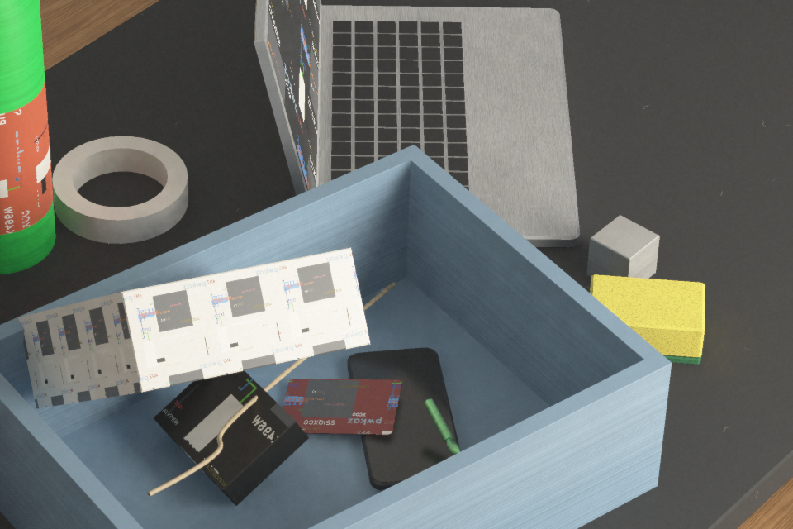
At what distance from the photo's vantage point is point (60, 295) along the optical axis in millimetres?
2210

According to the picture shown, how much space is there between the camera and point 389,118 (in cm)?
237.1

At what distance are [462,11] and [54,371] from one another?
674 millimetres

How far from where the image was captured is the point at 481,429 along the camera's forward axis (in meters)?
2.103

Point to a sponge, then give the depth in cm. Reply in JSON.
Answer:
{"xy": [657, 312], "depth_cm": 215.7}

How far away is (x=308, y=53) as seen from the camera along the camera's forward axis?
2361mm

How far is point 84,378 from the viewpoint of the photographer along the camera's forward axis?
6.275ft

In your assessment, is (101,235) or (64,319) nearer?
(64,319)

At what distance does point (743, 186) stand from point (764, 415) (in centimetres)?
27.2

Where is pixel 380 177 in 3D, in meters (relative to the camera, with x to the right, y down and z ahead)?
(-0.012, -0.065, 2.146)

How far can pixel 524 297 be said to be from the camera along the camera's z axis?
2.094 metres

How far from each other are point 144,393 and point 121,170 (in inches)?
10.86

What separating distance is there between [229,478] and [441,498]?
185 mm

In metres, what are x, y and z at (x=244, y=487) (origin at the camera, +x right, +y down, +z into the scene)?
(-0.108, 0.158, 2.029)

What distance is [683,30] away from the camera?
2.498m

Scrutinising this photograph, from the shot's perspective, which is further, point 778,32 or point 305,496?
point 778,32

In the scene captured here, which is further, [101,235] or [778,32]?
[778,32]

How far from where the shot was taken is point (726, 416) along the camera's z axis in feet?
6.969
